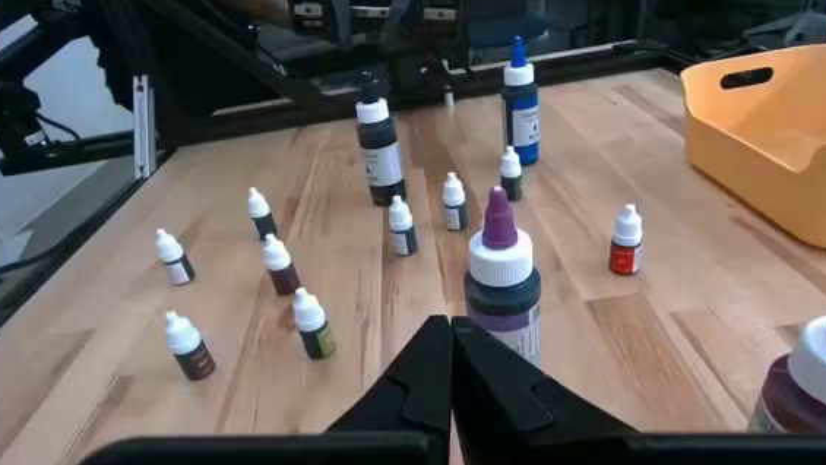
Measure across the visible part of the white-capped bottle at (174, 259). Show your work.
Actual size ≈ 4.8 cm
Opposite edges: (160, 228), (185, 282)
Size in the image = √((185 − 160)² + (282 − 228)²) = 60 px
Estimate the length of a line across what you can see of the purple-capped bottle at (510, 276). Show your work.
Actual size ≈ 3.1 cm
Opposite edges: (467, 276), (538, 276)
Size in the image = 538 − 467 = 71 px
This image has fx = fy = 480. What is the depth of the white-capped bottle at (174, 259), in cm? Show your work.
Depth = focal length × actual size ÷ size in the image = 480 × 4.8 ÷ 60 = 38.4 cm
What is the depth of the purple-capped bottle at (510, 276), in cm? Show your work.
Depth = focal length × actual size ÷ size in the image = 480 × 3.1 ÷ 71 = 21.0 cm
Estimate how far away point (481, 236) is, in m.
0.204
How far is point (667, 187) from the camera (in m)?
0.402
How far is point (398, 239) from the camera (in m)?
0.370
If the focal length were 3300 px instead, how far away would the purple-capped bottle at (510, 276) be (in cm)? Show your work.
Depth = focal length × actual size ÷ size in the image = 3300 × 3.1 ÷ 71 = 144.1 cm
